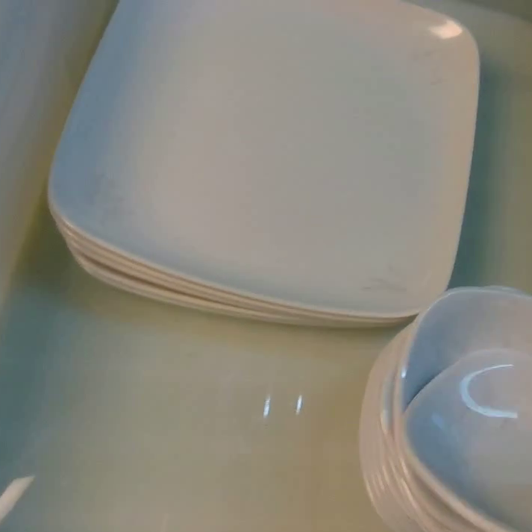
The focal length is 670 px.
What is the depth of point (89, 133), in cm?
38.0
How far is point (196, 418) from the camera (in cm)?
38.4
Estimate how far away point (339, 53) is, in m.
0.452
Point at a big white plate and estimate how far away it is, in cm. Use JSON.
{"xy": [264, 157], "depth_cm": 41.2}
